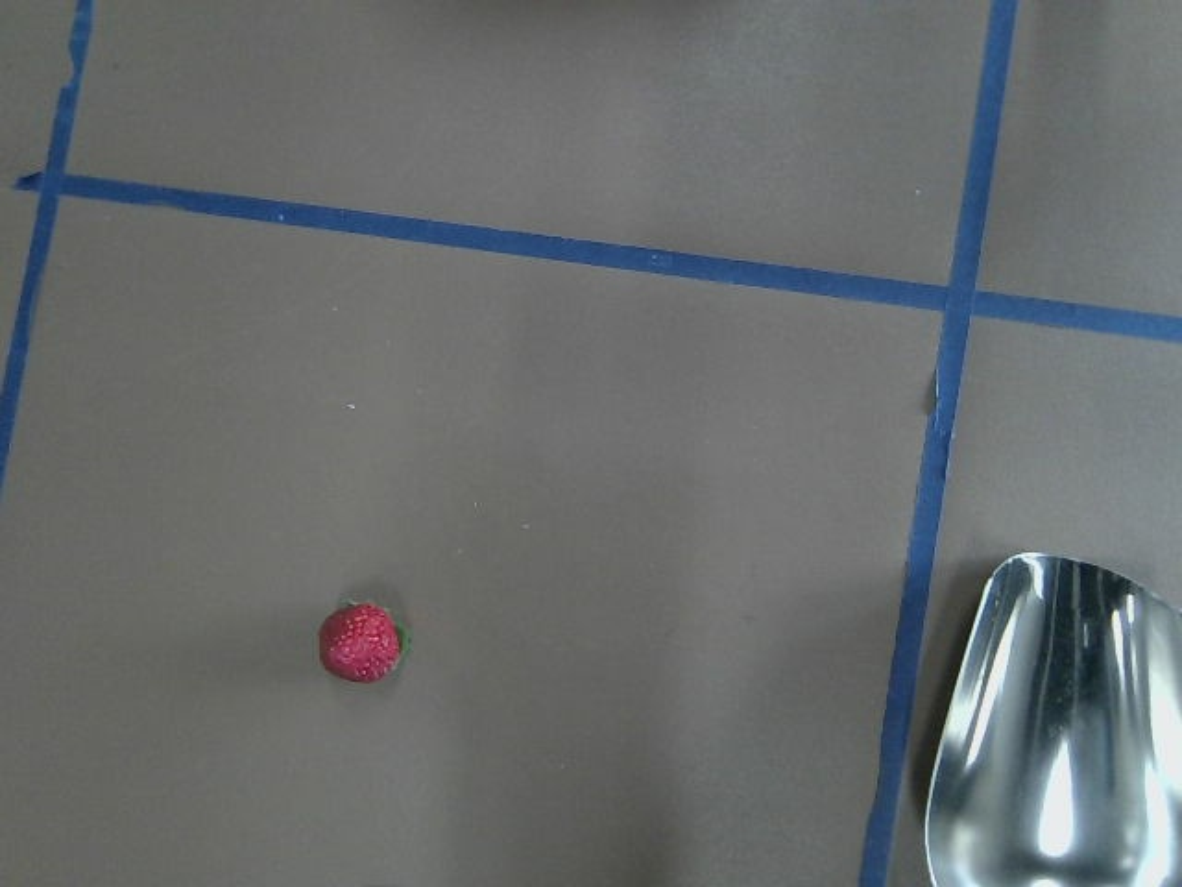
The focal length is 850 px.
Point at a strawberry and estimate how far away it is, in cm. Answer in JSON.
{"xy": [359, 636], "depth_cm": 33.4}
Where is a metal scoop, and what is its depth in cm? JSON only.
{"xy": [1057, 780], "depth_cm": 31.1}
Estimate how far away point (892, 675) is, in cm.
33.4
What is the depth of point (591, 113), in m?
0.358
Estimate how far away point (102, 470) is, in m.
0.376
